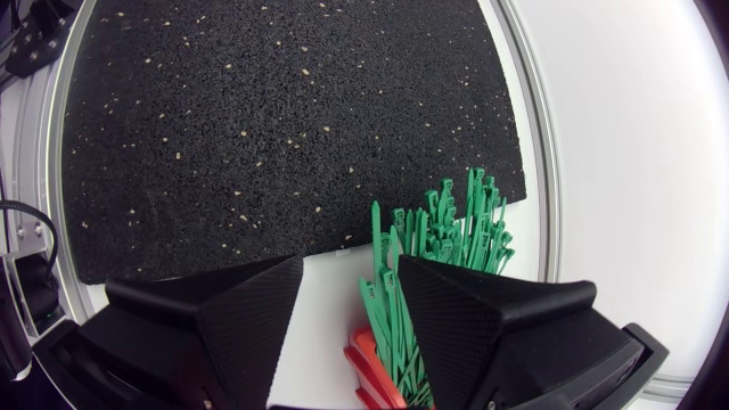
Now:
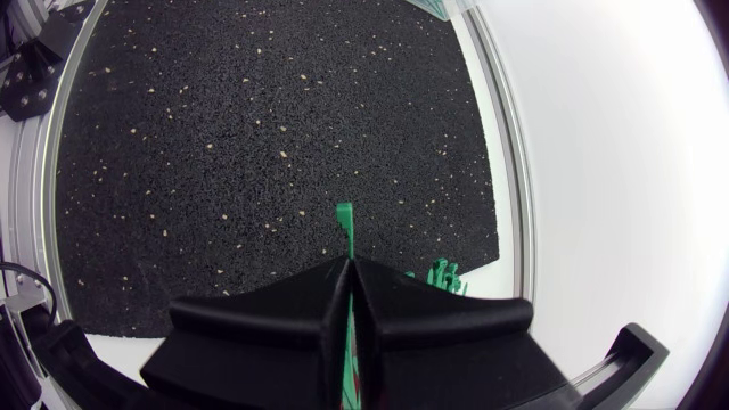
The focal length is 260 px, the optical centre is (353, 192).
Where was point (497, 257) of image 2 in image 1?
[524, 197]
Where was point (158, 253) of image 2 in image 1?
[170, 178]
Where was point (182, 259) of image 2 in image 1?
[196, 182]
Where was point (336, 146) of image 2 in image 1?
[359, 66]
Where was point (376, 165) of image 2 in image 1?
[400, 87]
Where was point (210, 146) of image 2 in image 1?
[229, 66]
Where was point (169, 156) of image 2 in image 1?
[185, 79]
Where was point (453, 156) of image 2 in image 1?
[476, 88]
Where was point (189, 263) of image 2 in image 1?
[203, 186]
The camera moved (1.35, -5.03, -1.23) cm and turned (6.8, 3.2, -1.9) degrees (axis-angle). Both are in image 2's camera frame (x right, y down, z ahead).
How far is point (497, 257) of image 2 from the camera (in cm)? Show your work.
Match in image 1: (524, 197)
Lens distortion: too large to triangulate
Estimated depth ~ 36.9 cm
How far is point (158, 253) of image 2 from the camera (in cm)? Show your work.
Match in image 1: (170, 178)
Lens distortion: too large to triangulate
Estimated depth ~ 17.7 cm
